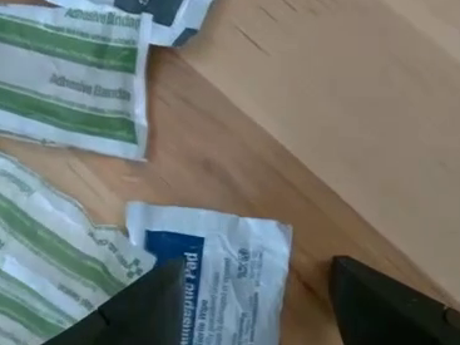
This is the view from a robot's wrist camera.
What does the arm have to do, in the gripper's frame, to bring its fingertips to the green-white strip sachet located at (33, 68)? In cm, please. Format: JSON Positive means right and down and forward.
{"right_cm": -6.8, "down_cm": -5.0, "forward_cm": 3.1}

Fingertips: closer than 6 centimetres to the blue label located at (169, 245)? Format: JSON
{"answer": true}

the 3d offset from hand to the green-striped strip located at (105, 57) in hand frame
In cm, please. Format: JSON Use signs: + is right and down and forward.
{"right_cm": -4.5, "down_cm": -5.3, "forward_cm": 2.6}

